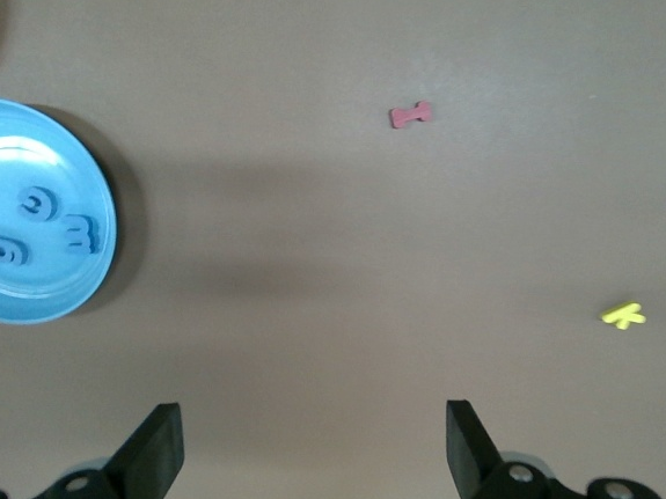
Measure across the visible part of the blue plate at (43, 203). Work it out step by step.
Physical size ≈ 18.1 cm
Opposite edges: (44, 116), (44, 321)
Size in pixels = 321 - 116 = 205 px
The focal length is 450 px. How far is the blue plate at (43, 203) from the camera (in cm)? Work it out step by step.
Distance from the camera = focal length * physical size / size in pixels = 450 * 18.1 / 205 = 39.7 cm
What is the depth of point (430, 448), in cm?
45.6
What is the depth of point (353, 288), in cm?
41.3
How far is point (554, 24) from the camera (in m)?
0.356
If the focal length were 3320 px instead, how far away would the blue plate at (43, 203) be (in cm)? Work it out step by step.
Distance from the camera = focal length * physical size / size in pixels = 3320 * 18.1 / 205 = 293.1 cm
